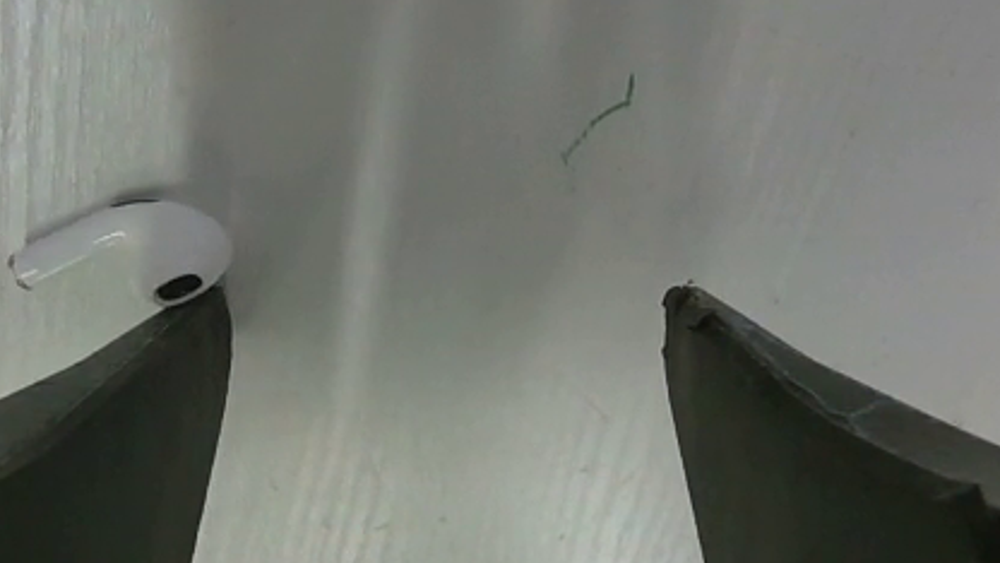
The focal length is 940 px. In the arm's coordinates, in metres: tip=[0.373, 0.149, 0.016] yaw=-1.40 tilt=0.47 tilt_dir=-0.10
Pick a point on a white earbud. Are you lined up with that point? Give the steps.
White earbud: pixel (181, 246)
Spot straight below the gripper: (439, 282)
Offset right in the picture ≈ -0.040 m
Offset up in the picture ≈ 0.010 m
Picture right, in the arm's axes = (cos(yaw), sin(yaw)) = (cos(-1.40), sin(-1.40)) = (0.170, -0.985)
Picture up, in the arm's axes = (-sin(yaw), cos(yaw)) = (0.985, 0.170)
Move = offset right × picture right + offset up × picture up = -0.040 × (0.170, -0.985) + 0.010 × (0.985, 0.170) = (0.003, 0.041) m
Goal = tip + move = (0.373, 0.149) + (0.003, 0.041) = (0.376, 0.190) m
Length of the move = √(0.003² + 0.041²) = 0.041 m
Lined up (within 0.02 m)? 0.041 ≥ 0.02, so no
